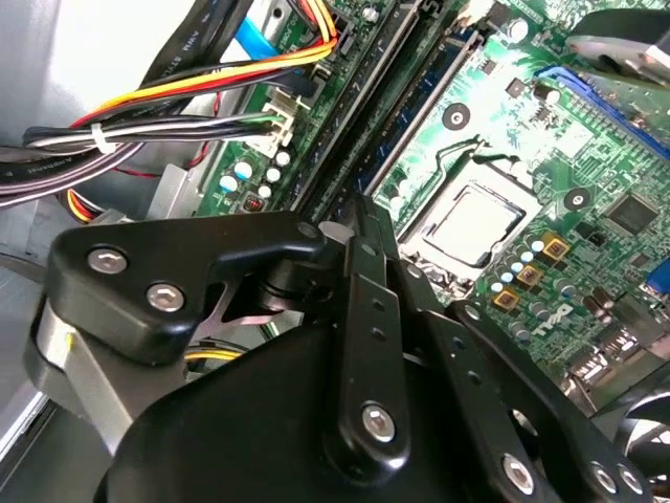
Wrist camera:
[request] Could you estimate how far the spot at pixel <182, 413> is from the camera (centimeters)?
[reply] About 6.1 cm.
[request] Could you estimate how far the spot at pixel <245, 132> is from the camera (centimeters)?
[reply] About 14.5 cm.
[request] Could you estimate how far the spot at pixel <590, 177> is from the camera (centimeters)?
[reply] About 19.2 cm.
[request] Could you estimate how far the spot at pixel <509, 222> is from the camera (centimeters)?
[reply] About 19.8 cm.
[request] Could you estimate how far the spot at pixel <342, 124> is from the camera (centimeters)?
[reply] About 15.2 cm.
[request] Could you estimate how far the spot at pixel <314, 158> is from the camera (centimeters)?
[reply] About 17.3 cm.
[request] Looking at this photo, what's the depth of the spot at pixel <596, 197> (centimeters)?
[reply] About 19.7 cm.
